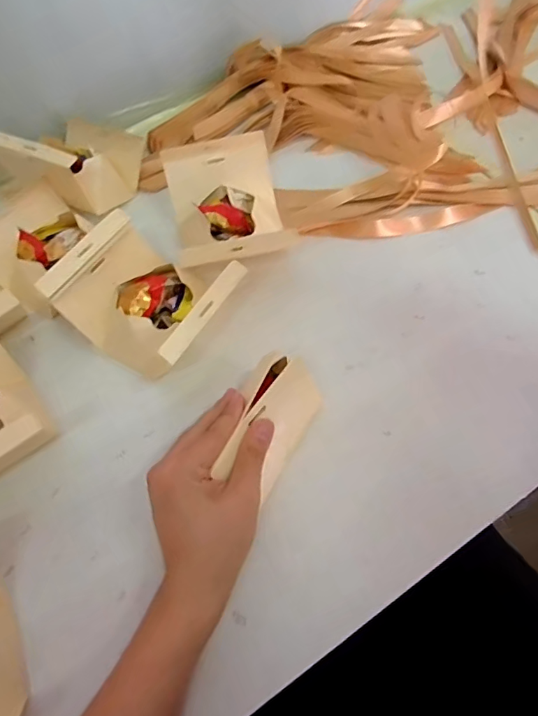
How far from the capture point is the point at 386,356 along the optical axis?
0.479 meters

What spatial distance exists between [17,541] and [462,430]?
0.412 m

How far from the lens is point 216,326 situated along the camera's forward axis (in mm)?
480

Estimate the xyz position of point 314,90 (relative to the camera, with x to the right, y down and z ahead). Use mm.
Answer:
(67, -393, 684)

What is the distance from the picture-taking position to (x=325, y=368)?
1.570 feet

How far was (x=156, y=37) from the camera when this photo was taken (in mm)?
622

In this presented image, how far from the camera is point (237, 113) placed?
66.9 cm

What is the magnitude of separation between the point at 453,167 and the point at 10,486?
0.628 meters

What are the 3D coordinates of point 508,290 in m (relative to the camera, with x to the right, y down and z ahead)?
(0.262, -0.074, 0.511)

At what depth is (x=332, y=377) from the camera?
0.474 metres

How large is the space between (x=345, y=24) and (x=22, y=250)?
621mm

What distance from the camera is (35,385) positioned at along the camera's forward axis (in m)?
0.479

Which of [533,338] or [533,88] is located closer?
[533,338]

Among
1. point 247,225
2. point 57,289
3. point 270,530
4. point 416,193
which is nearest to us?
point 270,530

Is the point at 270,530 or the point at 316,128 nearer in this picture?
the point at 270,530

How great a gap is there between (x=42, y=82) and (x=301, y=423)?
0.553 m

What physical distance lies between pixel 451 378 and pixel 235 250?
26.4 centimetres

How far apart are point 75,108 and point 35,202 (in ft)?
0.567

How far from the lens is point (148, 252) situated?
528mm

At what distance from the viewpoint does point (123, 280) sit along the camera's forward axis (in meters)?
0.506

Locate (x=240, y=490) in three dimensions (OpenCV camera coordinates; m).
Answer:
(-0.022, 0.099, 0.350)

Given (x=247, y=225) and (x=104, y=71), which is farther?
(x=104, y=71)

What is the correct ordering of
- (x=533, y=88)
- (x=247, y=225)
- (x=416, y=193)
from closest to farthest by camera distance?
(x=247, y=225)
(x=416, y=193)
(x=533, y=88)
